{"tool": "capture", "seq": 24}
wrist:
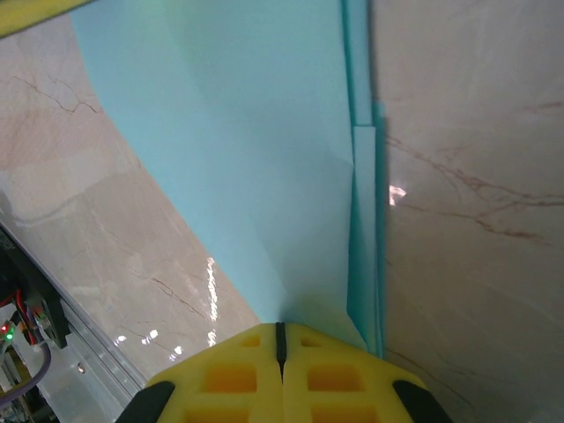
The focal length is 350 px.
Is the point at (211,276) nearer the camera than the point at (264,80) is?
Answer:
no
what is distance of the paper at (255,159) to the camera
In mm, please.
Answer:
Maybe 74 millimeters.
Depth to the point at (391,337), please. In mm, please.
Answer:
I'd estimate 71 millimeters.
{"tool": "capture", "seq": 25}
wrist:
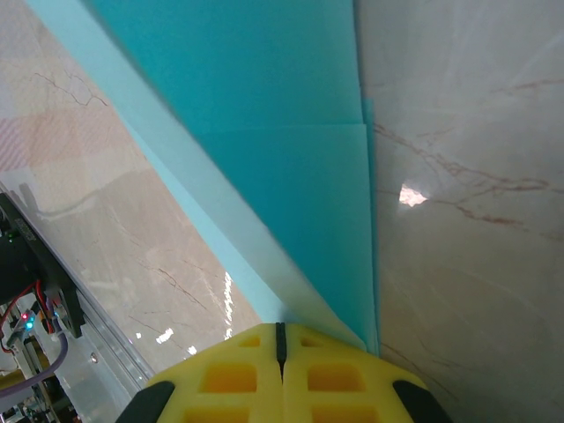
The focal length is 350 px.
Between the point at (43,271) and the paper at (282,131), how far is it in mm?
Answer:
~333 millimeters
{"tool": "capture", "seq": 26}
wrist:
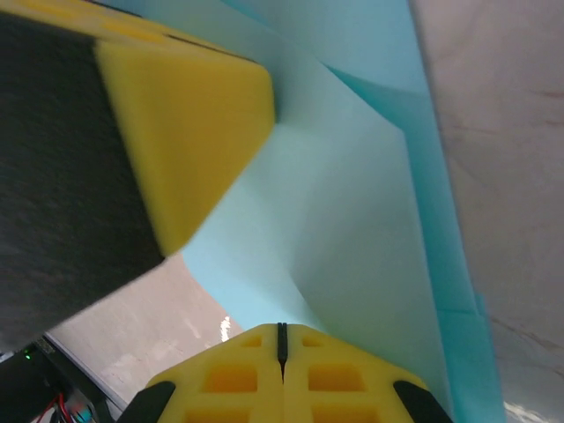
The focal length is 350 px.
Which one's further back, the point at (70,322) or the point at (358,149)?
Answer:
The point at (70,322) is the farther one.
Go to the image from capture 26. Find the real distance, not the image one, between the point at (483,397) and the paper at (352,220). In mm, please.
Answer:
49 millimeters or so.
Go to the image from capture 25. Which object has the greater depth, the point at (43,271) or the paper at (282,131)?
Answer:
Looks like the point at (43,271).
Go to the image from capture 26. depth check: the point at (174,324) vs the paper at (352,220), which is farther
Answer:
That would be the point at (174,324).
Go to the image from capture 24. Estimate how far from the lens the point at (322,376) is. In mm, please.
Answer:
69 millimeters.
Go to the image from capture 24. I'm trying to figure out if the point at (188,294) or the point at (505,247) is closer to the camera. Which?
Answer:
That's the point at (505,247).
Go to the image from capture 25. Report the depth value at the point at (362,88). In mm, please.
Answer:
The point at (362,88) sits about 56 millimeters away.
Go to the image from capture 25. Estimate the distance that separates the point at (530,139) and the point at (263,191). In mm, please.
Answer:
Just about 45 millimeters.
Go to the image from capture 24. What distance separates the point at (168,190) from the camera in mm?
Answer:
Somewhere near 105 millimeters.
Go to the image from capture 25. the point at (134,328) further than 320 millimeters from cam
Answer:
no
